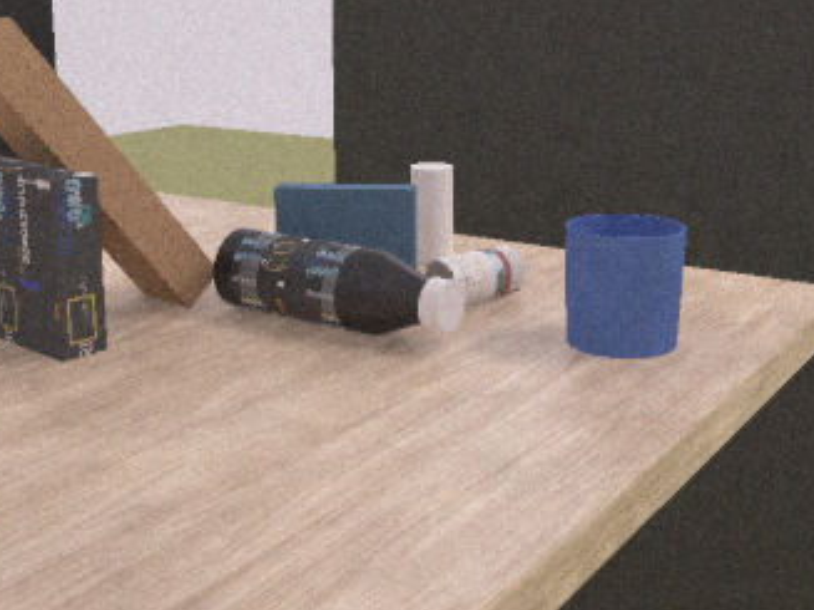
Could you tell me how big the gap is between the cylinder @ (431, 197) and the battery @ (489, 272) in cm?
approximately 7.1 centimeters
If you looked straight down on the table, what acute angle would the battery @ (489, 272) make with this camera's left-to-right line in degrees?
approximately 39°
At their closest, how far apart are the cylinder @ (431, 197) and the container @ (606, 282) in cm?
approximately 17.5 centimeters
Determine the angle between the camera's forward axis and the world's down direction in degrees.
approximately 74°
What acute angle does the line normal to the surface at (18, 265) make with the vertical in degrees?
approximately 90°
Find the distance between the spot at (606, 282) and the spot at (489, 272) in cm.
approximately 12.2 centimeters
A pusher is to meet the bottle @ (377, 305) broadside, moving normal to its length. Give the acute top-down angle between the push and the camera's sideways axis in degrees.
approximately 55°
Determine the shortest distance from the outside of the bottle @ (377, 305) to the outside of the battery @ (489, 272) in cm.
approximately 3.8 centimeters
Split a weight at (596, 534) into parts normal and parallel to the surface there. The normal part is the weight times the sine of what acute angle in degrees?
approximately 1°
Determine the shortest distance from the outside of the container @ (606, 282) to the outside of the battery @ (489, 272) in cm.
approximately 7.1 centimeters
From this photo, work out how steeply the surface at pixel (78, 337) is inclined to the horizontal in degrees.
approximately 90°
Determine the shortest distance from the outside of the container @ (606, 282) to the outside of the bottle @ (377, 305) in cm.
approximately 5.9 centimeters
